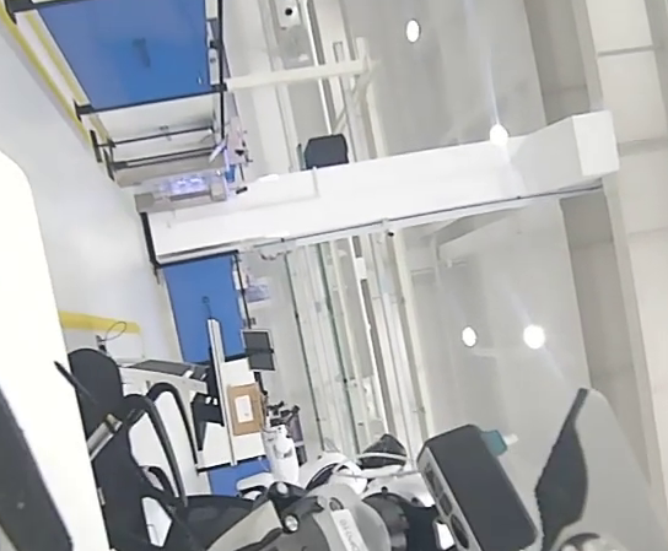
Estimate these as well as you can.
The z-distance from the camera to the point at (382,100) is 6.0 m.
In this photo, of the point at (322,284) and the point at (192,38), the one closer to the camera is the point at (192,38).
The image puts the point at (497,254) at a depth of 5.5 m.
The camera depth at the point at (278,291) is 6.1 m.
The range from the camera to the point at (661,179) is 4.3 m.
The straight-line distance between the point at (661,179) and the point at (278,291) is 3.5 m.
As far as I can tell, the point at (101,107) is 4.2 m from the camera.
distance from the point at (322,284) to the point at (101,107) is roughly 2.8 m
